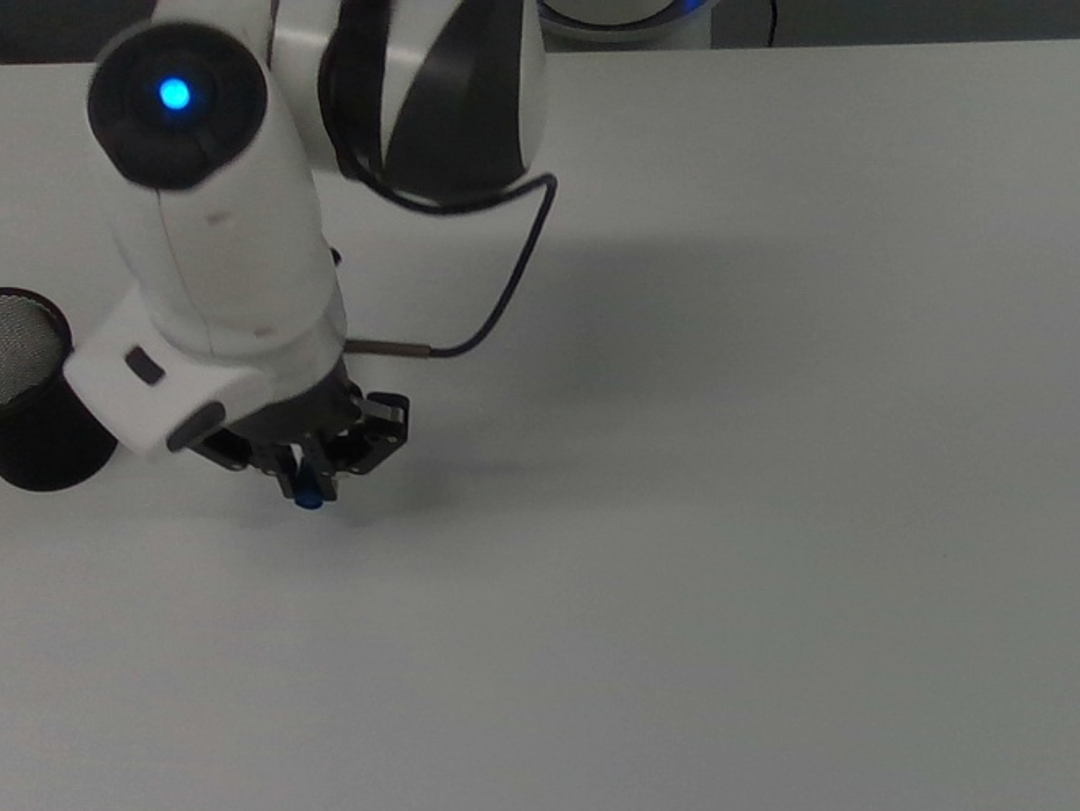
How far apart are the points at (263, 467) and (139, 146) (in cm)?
30.6
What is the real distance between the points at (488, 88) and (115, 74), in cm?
14.9
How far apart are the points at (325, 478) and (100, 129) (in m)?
0.33
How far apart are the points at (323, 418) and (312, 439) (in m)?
0.04
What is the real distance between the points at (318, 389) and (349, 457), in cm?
11.4
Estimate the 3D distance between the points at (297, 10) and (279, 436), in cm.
22.1
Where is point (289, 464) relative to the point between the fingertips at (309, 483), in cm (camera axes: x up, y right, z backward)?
1.0, -0.6, 2.1
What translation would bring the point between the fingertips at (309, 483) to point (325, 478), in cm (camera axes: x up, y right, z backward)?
0.1, 1.8, 2.9
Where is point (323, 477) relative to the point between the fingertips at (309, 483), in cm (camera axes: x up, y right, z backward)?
0.1, 2.0, 3.8
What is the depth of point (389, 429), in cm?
80.8
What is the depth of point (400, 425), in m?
0.81
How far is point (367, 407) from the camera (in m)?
0.80
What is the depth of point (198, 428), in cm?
68.4
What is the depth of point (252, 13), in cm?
59.7
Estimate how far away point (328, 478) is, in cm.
87.0
